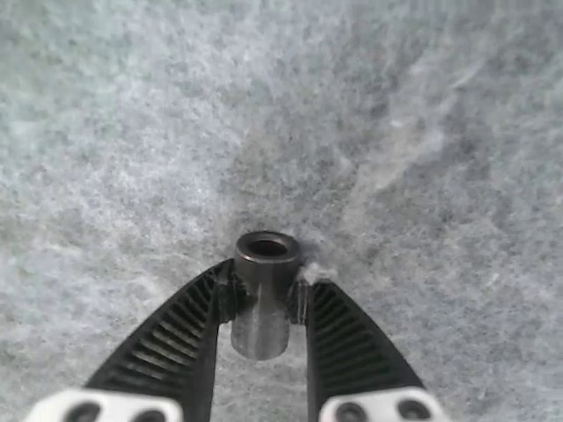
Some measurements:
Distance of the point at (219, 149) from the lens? ~10.8 centimetres
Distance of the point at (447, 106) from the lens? ~10.2 centimetres
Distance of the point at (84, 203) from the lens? ~11.5 centimetres
